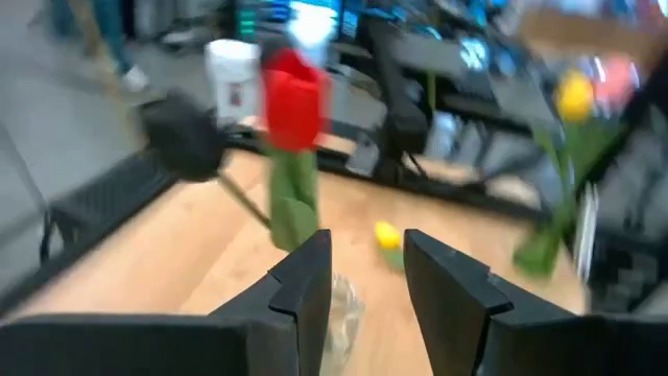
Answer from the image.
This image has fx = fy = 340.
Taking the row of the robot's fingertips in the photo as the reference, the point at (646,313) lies below it.
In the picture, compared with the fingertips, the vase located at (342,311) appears lower.
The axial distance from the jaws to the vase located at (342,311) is 155 mm.
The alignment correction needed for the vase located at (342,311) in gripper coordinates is 5 mm to the left and 153 mm down.
